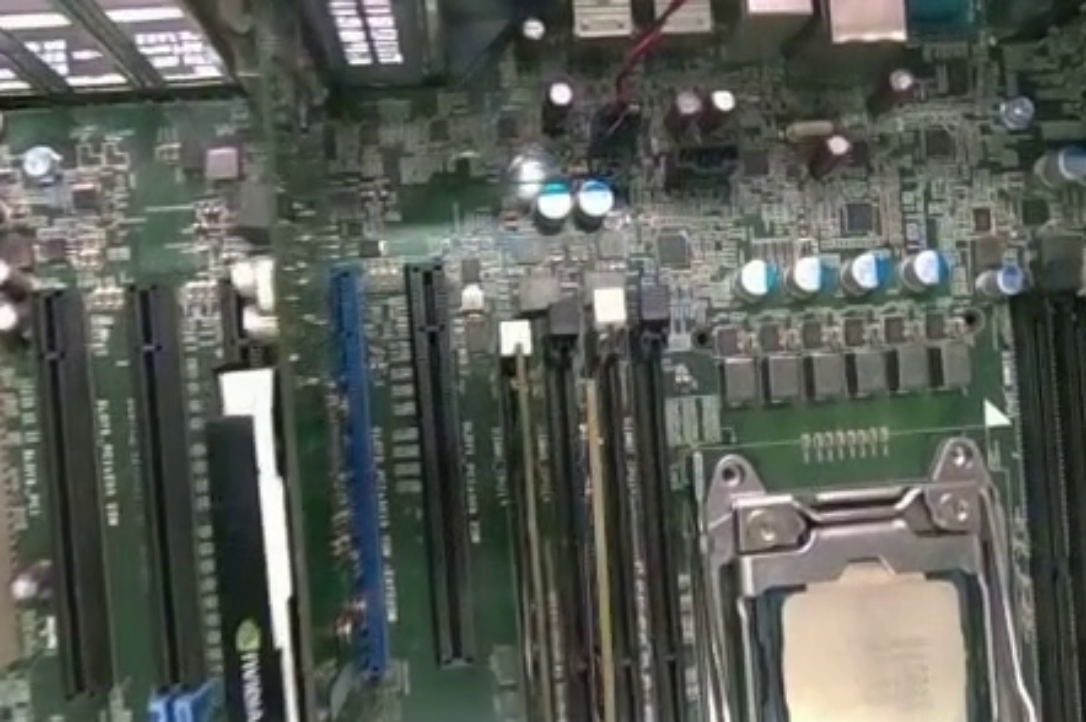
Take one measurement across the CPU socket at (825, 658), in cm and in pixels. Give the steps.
Physical size ≈ 7.6 cm
Edges: (704, 667), (1020, 645)
Apparent size = √((1020 - 704)² + (667 - 645)²) = 317 px
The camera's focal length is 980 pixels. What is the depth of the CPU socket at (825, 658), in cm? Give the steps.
Distance = focal length · physical size / apparent size = 980 · 7.6 / 317 = 23.5 cm
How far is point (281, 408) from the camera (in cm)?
15.5
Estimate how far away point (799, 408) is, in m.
0.231
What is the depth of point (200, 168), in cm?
22.0
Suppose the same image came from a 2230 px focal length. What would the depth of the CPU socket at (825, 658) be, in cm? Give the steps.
Distance = focal length · physical size / apparent size = 2230 · 7.6 / 317 = 53.5 cm
